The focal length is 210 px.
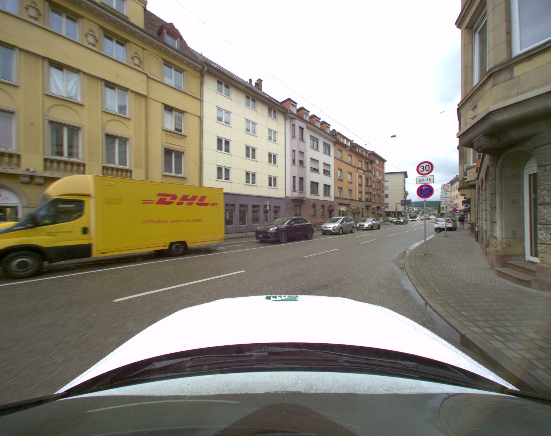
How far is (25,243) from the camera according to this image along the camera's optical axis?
524 centimetres

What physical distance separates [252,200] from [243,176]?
2.56 metres

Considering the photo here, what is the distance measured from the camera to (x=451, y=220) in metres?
22.7

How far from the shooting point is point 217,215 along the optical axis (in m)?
9.30

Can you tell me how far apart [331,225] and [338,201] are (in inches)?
722

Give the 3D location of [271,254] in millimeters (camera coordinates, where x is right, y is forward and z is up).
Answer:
(-335, 8723, -1560)

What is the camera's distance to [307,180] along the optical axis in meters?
28.5

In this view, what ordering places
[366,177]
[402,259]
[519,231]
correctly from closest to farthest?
[519,231] < [402,259] < [366,177]

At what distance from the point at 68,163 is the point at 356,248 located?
16.2m

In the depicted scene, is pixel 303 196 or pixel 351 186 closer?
pixel 303 196

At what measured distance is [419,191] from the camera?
28.2 feet

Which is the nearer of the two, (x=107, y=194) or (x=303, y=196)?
(x=107, y=194)

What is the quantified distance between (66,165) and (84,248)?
898 cm

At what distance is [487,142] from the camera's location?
4866 mm

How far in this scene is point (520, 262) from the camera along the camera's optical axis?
506cm

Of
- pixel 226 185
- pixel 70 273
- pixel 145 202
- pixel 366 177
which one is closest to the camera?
pixel 70 273

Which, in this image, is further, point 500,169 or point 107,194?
point 107,194

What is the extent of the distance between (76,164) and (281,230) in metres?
12.2

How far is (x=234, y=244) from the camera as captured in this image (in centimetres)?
1191

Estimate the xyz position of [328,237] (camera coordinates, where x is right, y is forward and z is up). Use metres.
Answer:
(3.71, 15.42, -1.55)

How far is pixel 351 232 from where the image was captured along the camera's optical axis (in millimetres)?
21699

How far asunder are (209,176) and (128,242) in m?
11.9

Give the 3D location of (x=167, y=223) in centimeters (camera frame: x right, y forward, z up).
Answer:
(-414, 765, -24)
